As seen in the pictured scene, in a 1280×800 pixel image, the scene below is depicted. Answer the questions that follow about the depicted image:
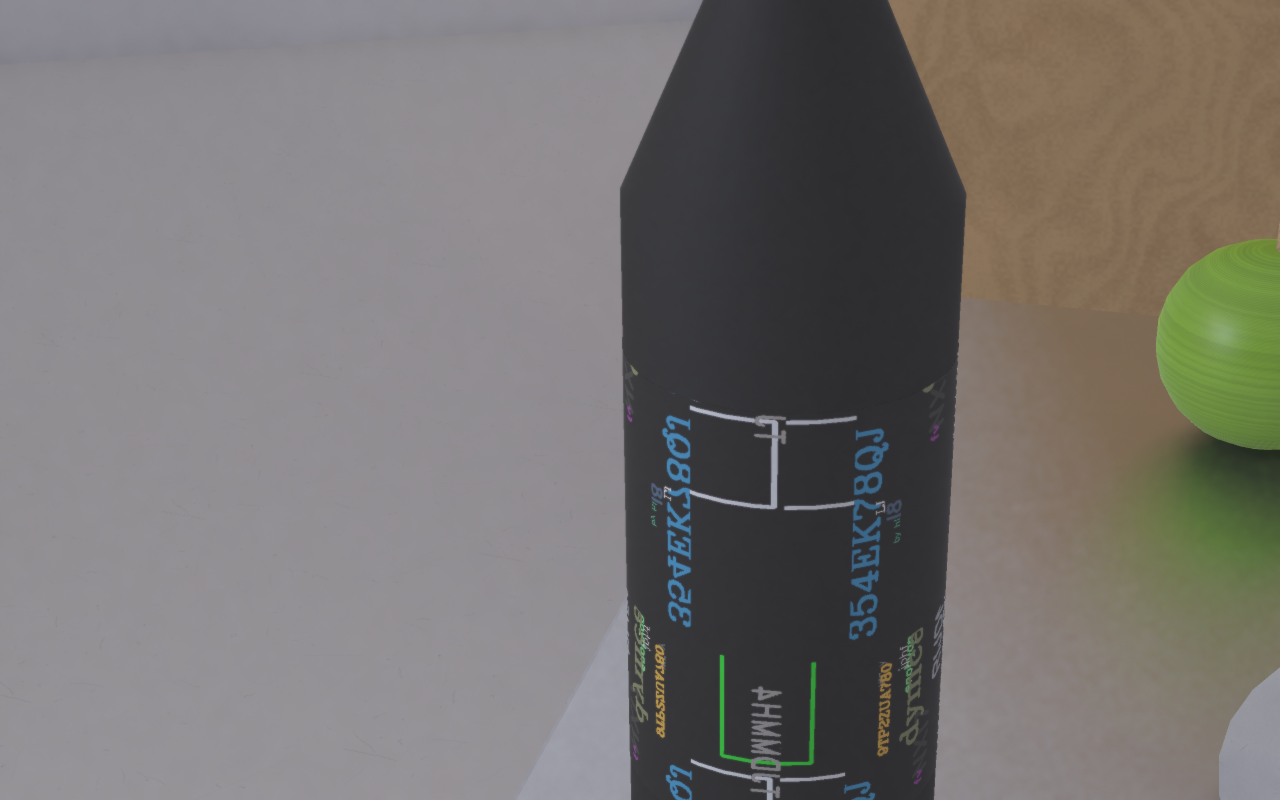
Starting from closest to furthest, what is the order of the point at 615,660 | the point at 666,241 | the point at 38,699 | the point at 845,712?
the point at 666,241 → the point at 845,712 → the point at 615,660 → the point at 38,699

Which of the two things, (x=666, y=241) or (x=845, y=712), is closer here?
(x=666, y=241)

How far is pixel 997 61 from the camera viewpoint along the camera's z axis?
1.12m

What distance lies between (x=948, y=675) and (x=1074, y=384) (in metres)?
0.21

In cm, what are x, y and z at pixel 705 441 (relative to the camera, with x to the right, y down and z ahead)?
(1.4, 0.9, 48.0)

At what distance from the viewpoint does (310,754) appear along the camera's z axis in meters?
2.06

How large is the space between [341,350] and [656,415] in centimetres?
241.9

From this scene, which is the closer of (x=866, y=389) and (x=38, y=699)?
(x=866, y=389)

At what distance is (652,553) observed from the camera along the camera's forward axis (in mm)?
505

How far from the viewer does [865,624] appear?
49.8 cm

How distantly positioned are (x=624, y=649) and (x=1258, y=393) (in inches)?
9.32

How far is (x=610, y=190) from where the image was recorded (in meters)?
3.39

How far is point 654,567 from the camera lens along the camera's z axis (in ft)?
1.66

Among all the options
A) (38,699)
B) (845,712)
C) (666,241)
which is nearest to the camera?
(666,241)

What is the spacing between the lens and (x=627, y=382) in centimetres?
49.9

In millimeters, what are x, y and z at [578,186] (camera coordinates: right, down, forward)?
(-94, -327, 3408)

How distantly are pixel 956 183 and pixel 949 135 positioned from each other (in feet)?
2.22

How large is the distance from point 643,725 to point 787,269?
0.431 ft

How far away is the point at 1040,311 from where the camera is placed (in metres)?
0.89

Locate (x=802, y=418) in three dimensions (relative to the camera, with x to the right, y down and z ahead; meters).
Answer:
(0.034, 0.004, 0.471)

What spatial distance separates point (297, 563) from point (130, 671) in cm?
24.9

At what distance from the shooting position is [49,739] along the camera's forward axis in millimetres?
2090
